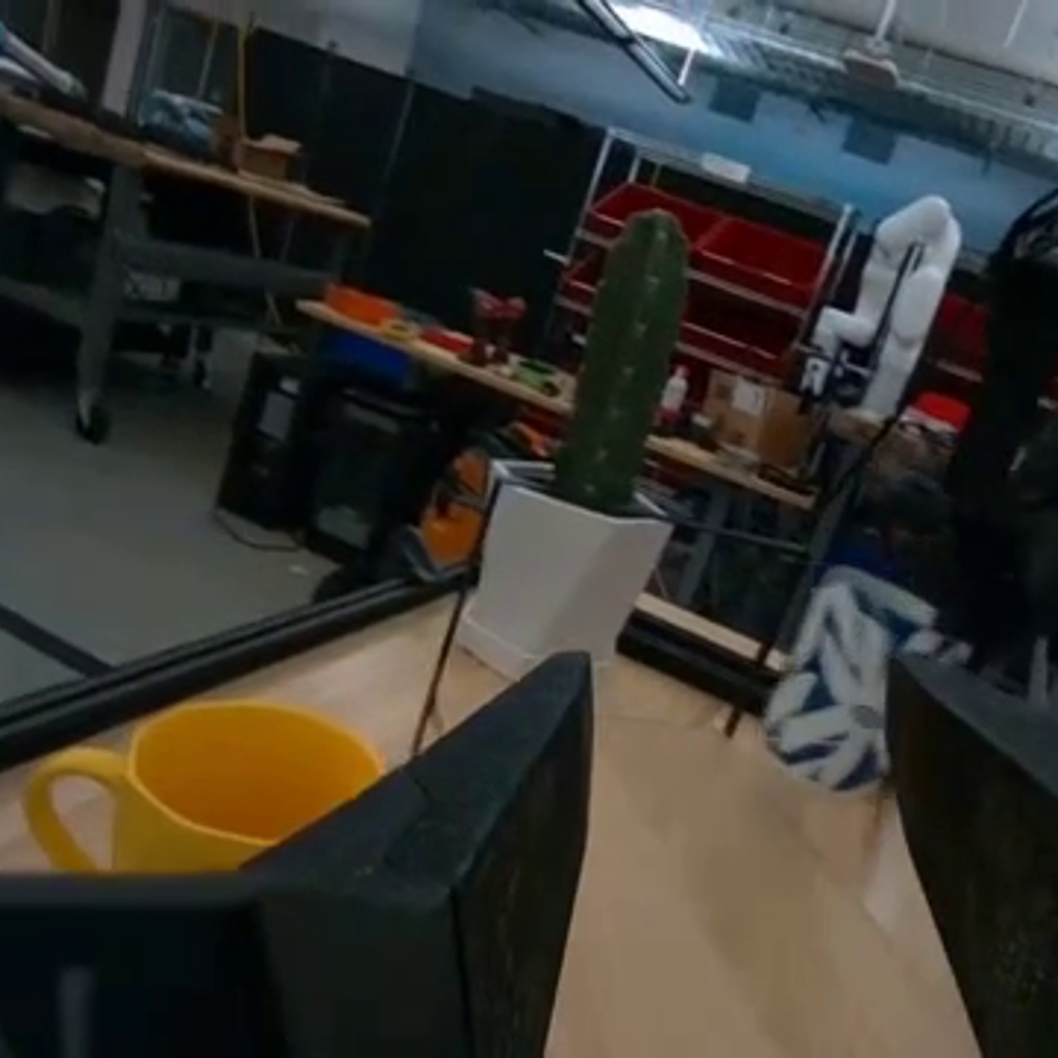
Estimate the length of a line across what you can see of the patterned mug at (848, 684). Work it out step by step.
Real size ≈ 11.6 cm
Endpoints: (792, 766), (911, 594)
Apparent size = sqrt((911 - 792)^2 + (766 - 594)^2) = 209 px
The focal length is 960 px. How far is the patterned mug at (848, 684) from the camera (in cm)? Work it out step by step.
Depth = focal length * real size / apparent size = 960 * 11.6 / 209 = 53.3 cm
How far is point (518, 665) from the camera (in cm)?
70.6
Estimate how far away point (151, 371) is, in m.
4.842
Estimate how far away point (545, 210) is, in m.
4.826
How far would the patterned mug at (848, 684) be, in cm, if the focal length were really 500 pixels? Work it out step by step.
Depth = focal length * real size / apparent size = 500 * 11.6 / 209 = 27.8 cm
